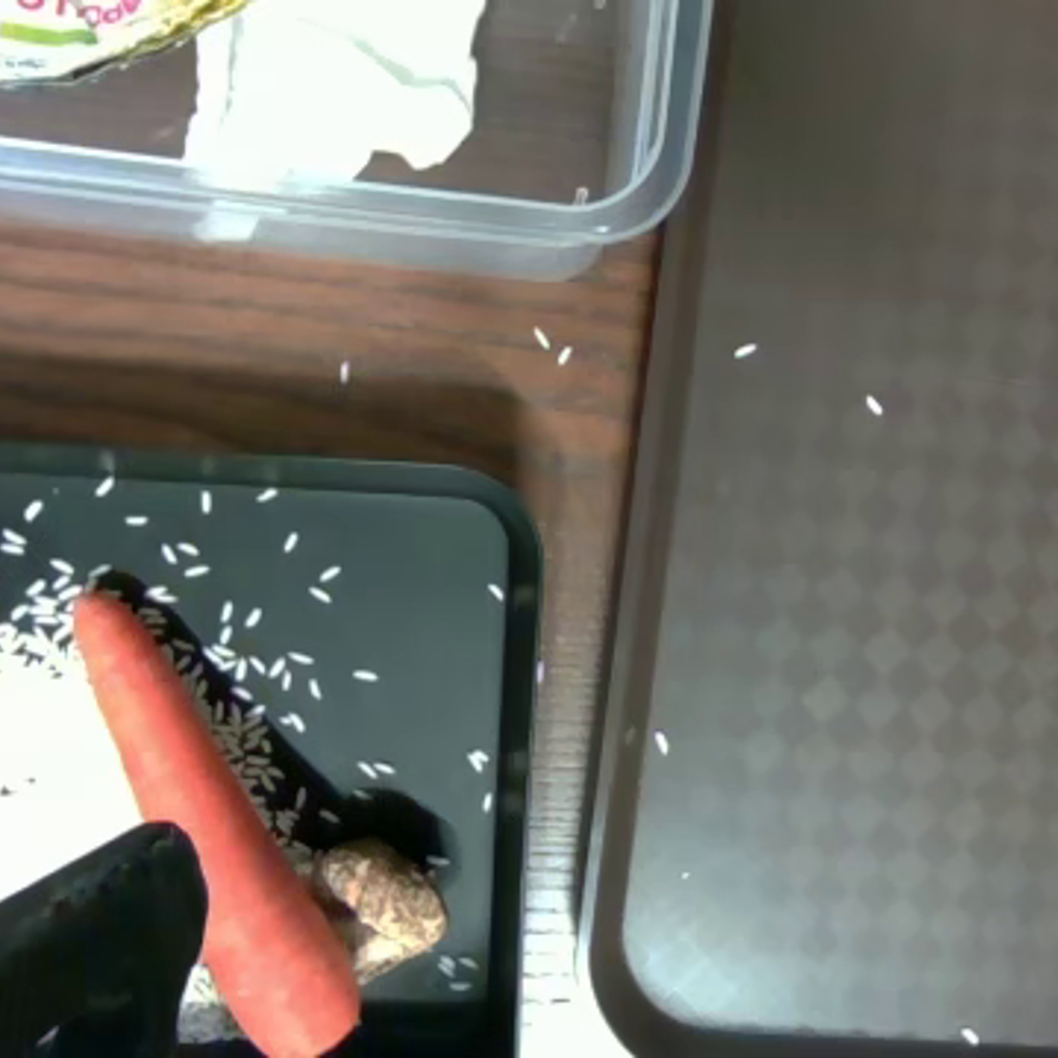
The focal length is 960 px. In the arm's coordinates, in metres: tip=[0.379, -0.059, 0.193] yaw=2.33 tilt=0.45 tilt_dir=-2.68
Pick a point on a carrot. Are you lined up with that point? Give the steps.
Carrot: at (274, 950)
Going straight down, the gripper lands at: (558, 621)
Error right in the picture ~ -0.073 m
Error up in the picture ~ -0.078 m
Picture right, in the arm's axes = (cos(yaw), sin(yaw)) = (cos(2.33), sin(2.33)) = (-0.688, 0.725)
Picture up, in the arm's axes = (-sin(yaw), cos(yaw)) = (-0.725, -0.688)
Move = error right * picture right + error up * picture up = -0.073 * (-0.688, 0.725) + (-0.078) * (-0.725, -0.688) = (0.107, 0.001) m
Goal = tip + move = (0.379, -0.059) + (0.107, 0.001) = (0.486, -0.058) m
Distance to move = sqrt(0.107**2 + 0.001**2) = 0.107 m
Lined up (within 0.02 m)? 0.107 >= 0.02, so no
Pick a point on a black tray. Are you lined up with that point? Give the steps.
Black tray: at (1044, 598)
Going straight down, the gripper lands at: (558, 621)
Error right in the picture ~ 0.158 m
Error up in the picture ~ 0.008 m
Picture right, in the arm's axes = (cos(yaw), sin(yaw)) = (cos(2.33), sin(2.33)) = (-0.688, 0.725)
Picture up, in the arm's axes = (-sin(yaw), cos(yaw)) = (-0.725, -0.688)
Move = error right * picture right + error up * picture up = 0.158 * (-0.688, 0.725) + 0.008 * (-0.725, -0.688) = (-0.115, 0.109) m
Goal = tip + move = (0.379, -0.059) + (-0.115, 0.109) = (0.264, 0.050) m
Distance to move = sqrt((-0.115)**2 + 0.109**2) = 0.158 m
Lined up (within 0.02 m)? 0.158 >= 0.02, so no
